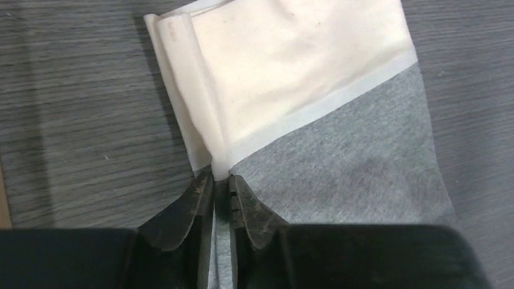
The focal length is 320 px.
Input: Tell me which way, left or right, the TCP should go for the grey cloth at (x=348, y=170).
Output: right
Input: How deep is the grey cloth relative to the fingertips, in the gripper's pointing direction? Report lengths in inches.
Output: 1.0
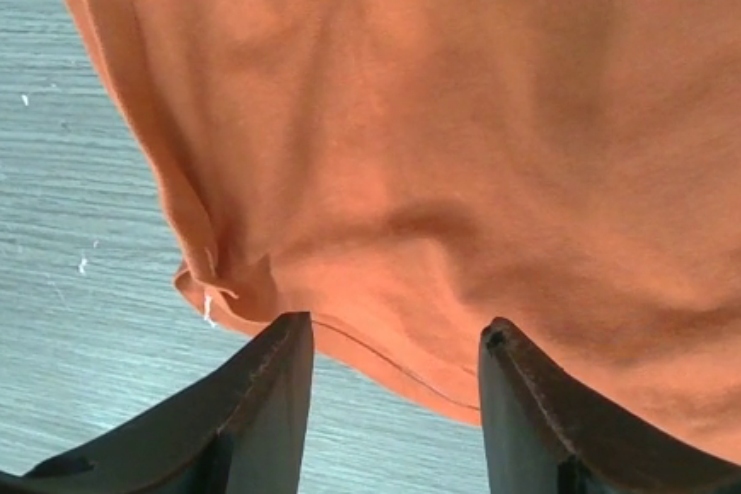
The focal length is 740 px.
Input: Tell me which way, left or right, the TCP should go for the orange cloth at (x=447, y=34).
Output: right
Input: How deep is the orange cloth relative to the fingertips, in the gripper's pointing direction? Report lengths in inches.
Output: 2.5
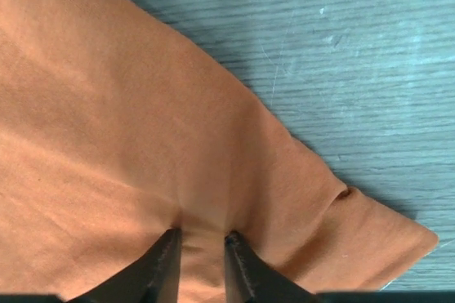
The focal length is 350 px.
Input: Tell me which way, left or right, the TCP should go for the orange cloth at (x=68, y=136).
Output: left
Input: How deep is the orange cloth relative to the fingertips, in the gripper's pointing direction? Report lengths in inches.
Output: 0.4
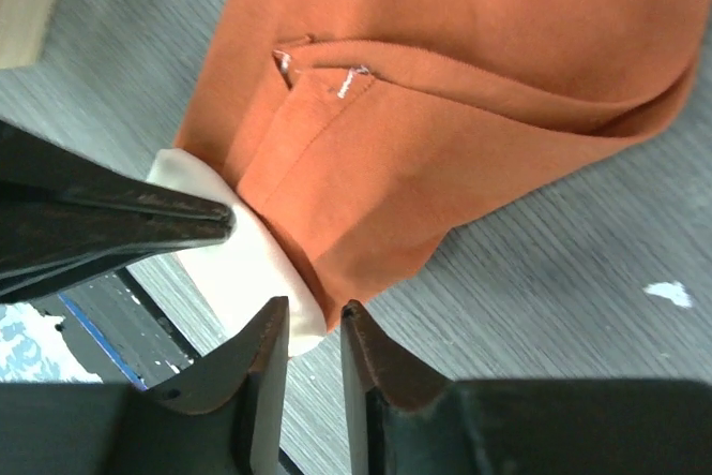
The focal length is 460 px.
Input: Tell me which way, left or right, the TCP should go for the orange cloth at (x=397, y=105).
Output: right
Input: How deep is the orange cloth relative to the fingertips, in the gripper's pointing direction? Report lengths in inches.
Output: 1.2
